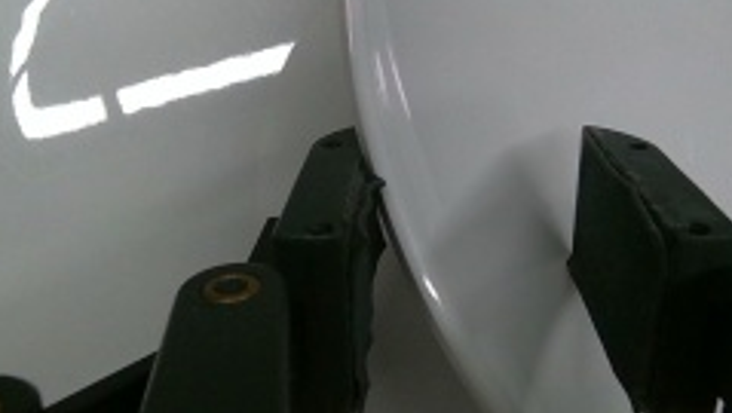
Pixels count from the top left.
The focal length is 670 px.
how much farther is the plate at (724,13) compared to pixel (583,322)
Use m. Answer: 0.032 meters.
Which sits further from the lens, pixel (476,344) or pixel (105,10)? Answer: Pixel (105,10).
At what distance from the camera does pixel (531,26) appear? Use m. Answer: 0.101 meters.
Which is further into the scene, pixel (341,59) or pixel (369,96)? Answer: Pixel (341,59).
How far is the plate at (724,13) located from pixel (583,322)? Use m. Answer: 0.075 meters.
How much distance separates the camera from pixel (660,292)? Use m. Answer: 0.070 meters.
